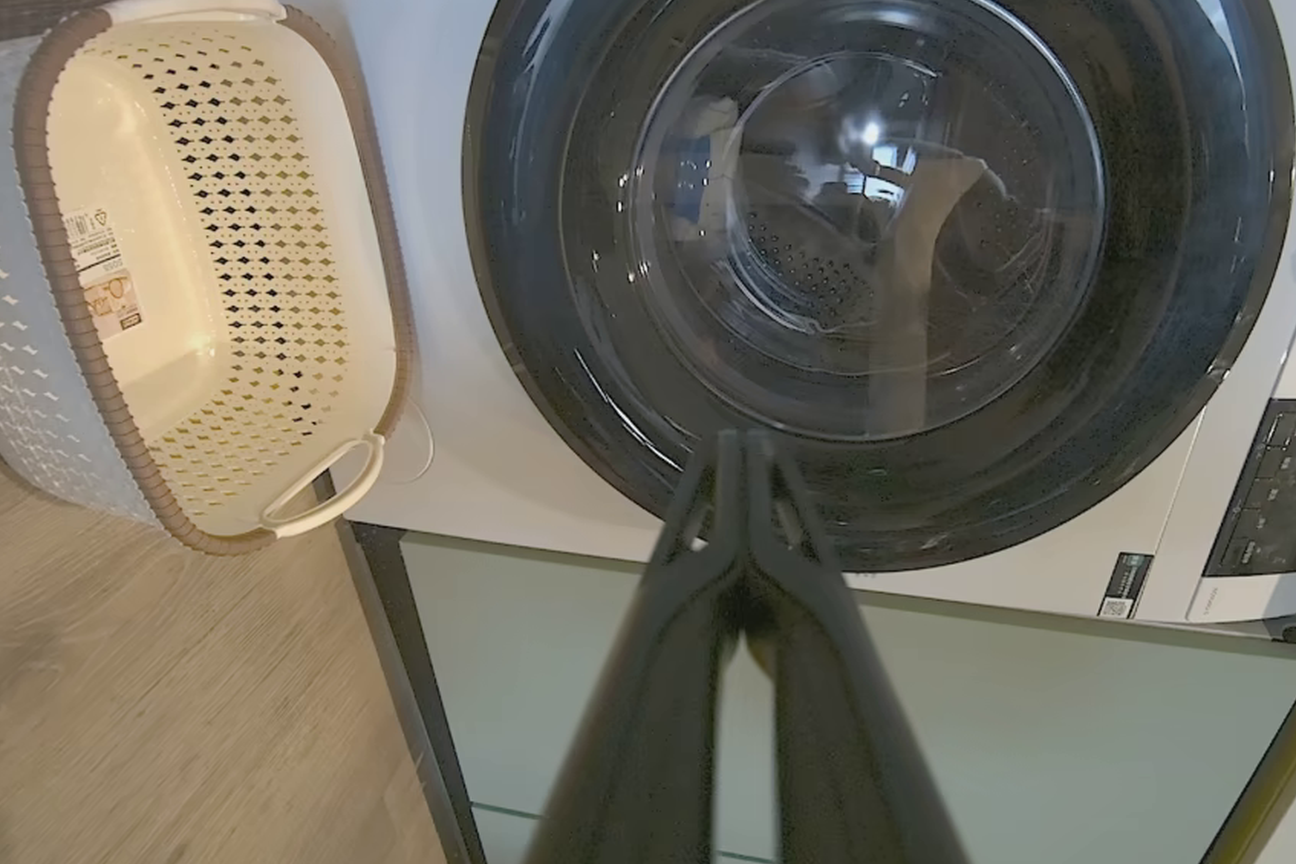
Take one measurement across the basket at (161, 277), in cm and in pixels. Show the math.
Real size ≈ 27.2 cm
Edge pixels: (79, 14), (248, 550)
Size in the image = sqrt((248 - 79)^2 + (550 - 14)^2) = 562 px
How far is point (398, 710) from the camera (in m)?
0.822
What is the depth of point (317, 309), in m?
0.536
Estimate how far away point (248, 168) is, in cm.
49.8
